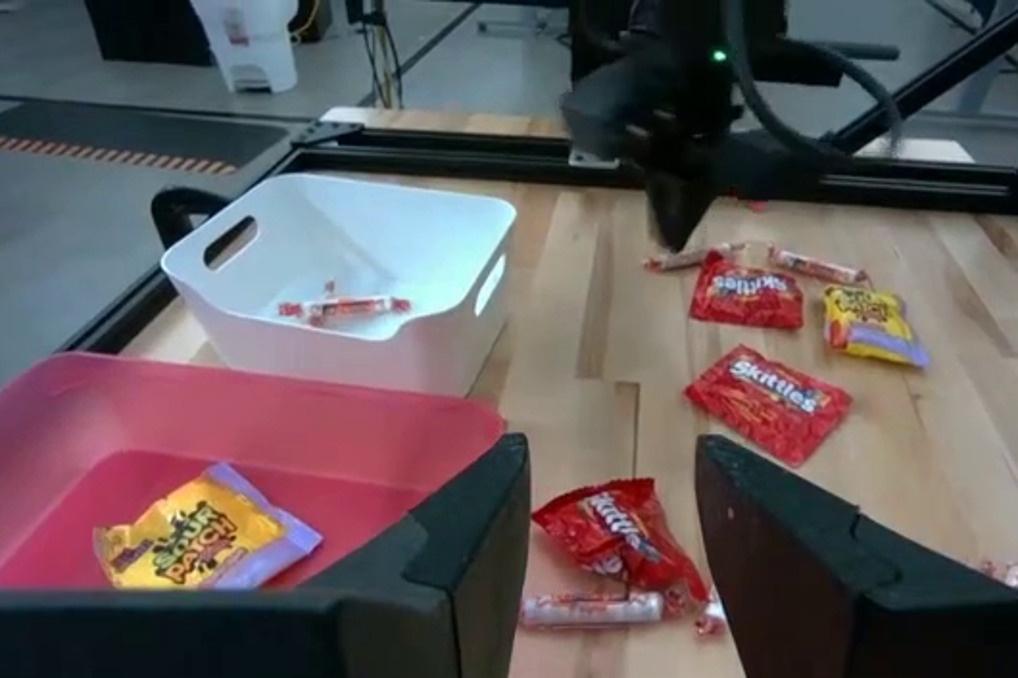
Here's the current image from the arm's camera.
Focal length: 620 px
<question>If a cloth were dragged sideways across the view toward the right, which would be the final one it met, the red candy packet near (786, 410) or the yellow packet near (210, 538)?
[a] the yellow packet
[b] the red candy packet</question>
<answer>b</answer>
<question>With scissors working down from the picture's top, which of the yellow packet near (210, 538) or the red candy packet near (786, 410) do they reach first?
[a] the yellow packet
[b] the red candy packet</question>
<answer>b</answer>
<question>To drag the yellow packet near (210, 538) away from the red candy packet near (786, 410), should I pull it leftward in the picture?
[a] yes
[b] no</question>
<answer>a</answer>
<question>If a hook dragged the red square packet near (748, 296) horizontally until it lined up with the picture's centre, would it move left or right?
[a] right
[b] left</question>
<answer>b</answer>
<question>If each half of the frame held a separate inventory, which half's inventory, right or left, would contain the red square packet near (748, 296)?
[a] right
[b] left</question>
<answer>a</answer>
